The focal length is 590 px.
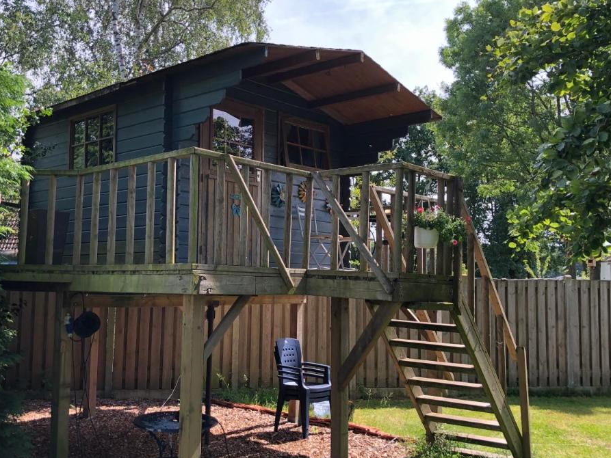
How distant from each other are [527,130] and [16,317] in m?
14.3

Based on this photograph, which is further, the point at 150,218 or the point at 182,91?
the point at 182,91

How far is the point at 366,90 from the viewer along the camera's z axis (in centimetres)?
822

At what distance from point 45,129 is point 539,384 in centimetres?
930

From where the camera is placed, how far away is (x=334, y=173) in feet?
18.6

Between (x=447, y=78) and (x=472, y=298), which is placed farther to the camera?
(x=447, y=78)

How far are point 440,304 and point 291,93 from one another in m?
4.07

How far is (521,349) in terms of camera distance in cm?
628

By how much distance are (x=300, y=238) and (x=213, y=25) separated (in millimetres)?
13433

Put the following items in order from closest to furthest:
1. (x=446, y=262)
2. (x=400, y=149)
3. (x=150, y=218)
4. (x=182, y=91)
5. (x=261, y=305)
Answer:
1. (x=150, y=218)
2. (x=446, y=262)
3. (x=182, y=91)
4. (x=261, y=305)
5. (x=400, y=149)

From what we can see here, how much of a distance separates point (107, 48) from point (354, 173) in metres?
15.8

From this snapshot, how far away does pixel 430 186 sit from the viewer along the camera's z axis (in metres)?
27.9

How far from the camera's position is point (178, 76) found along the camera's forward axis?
7.23 m

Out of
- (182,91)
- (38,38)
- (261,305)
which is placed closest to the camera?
(182,91)

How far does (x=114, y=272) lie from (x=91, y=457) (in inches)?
99.9

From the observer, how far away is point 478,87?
17.8 meters

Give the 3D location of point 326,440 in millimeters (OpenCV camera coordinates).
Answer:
(255, 2668, 7462)

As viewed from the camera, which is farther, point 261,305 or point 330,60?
point 261,305

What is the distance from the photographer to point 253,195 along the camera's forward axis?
7.11 metres

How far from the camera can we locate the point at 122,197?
24.9 feet

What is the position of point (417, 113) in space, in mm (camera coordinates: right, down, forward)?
(1658, -1721, 8935)

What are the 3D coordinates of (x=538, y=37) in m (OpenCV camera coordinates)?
(1.98, -1.64, 5.21)

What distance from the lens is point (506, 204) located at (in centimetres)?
2691
